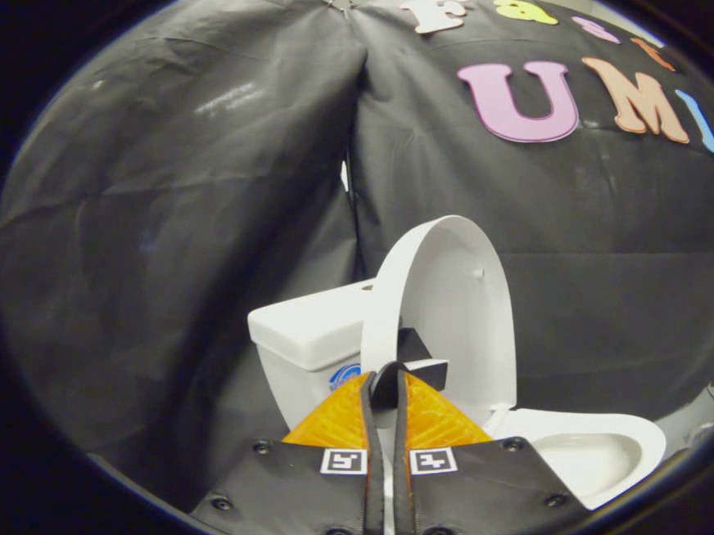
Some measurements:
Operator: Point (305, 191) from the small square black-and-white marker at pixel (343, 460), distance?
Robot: The segment joining point (305, 191) and the small square black-and-white marker at pixel (343, 460) has a length of 56.3 centimeters.
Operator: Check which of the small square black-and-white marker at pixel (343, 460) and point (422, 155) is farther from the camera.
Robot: Between the small square black-and-white marker at pixel (343, 460) and point (422, 155), the one lying at greater depth is point (422, 155).
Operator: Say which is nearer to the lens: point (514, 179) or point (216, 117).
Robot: In the depth comparison of point (514, 179) and point (216, 117), the closer one is point (216, 117).
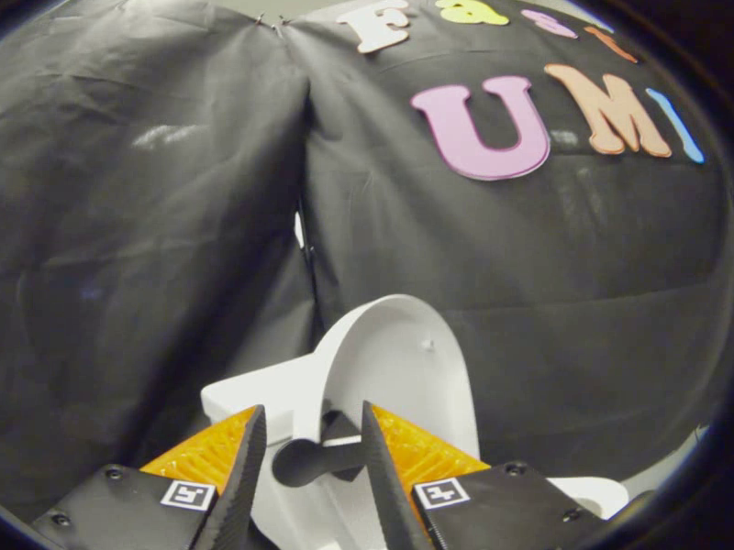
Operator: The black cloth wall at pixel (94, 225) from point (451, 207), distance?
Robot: The segment joining the black cloth wall at pixel (94, 225) and point (451, 207) has a length of 67.7 centimeters.
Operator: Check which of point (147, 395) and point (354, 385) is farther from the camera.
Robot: Between point (147, 395) and point (354, 385), the one lying at greater depth is point (147, 395).
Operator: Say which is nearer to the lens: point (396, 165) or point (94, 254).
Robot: In the depth comparison of point (396, 165) and point (94, 254), the closer one is point (94, 254).
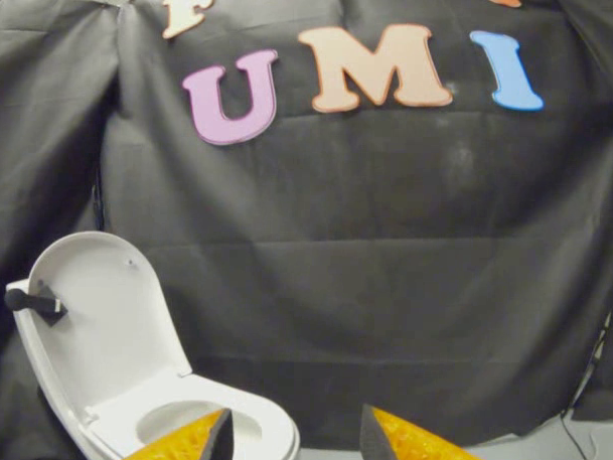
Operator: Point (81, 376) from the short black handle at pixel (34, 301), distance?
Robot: The segment joining point (81, 376) and the short black handle at pixel (34, 301) has a length of 20.1 centimeters.
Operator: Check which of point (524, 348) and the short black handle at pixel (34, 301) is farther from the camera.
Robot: Between point (524, 348) and the short black handle at pixel (34, 301), the one lying at greater depth is point (524, 348).
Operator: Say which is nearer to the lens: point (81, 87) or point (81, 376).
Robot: In the depth comparison of point (81, 87) and point (81, 376), the closer one is point (81, 376).
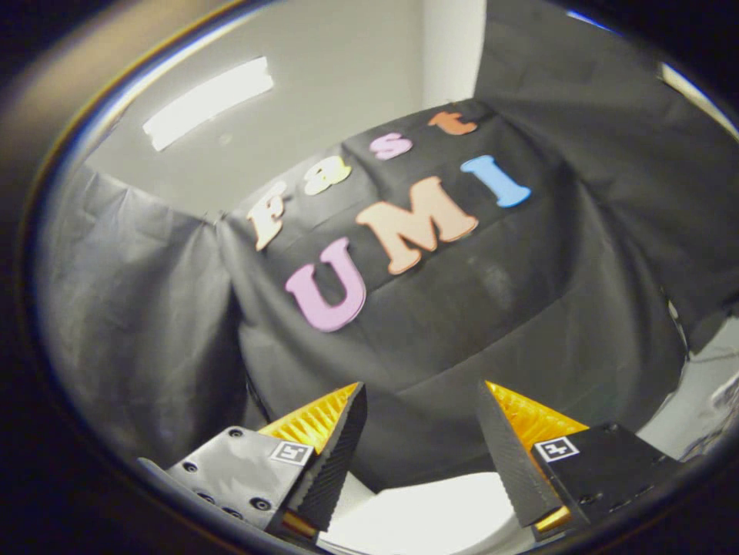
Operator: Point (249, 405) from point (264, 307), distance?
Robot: The segment joining point (249, 405) and point (264, 307) has a length of 44.7 centimeters.
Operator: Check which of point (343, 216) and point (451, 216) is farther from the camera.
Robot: Between point (343, 216) and point (451, 216), the one lying at greater depth is point (343, 216).
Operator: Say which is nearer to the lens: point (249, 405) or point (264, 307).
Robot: In the depth comparison of point (249, 405) and point (264, 307), the closer one is point (249, 405).
